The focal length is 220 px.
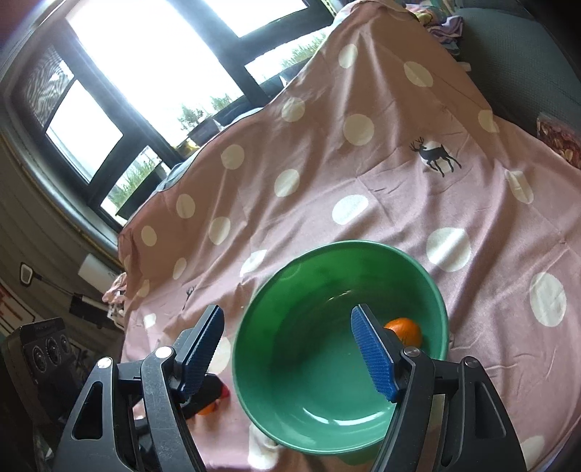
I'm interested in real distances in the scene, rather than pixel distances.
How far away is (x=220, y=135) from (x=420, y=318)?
0.606 m

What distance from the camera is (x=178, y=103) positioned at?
0.968 meters

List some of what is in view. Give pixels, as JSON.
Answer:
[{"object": "orange fruit", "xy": [208, 409]}]

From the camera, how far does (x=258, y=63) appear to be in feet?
2.857

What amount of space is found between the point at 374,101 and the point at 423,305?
0.398 meters

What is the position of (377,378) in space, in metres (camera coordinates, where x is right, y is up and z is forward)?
(0.037, -0.055, 0.078)

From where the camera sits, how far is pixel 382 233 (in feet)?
0.985

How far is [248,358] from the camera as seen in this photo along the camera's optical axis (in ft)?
0.727

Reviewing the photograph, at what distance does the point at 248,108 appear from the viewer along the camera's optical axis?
1.028m

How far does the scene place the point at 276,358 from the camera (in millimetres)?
251

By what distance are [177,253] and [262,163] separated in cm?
37.2

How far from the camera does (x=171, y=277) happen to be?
0.599 metres

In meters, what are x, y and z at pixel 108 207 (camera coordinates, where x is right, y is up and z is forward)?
(-1.232, 0.286, 1.134)

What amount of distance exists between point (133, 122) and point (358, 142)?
3.720ft

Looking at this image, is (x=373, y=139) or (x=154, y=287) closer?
(x=373, y=139)

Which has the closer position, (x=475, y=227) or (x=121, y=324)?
(x=475, y=227)

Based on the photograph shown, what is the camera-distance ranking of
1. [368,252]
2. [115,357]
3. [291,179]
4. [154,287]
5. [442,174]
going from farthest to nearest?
[115,357], [154,287], [291,179], [442,174], [368,252]

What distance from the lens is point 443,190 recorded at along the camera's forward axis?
285mm
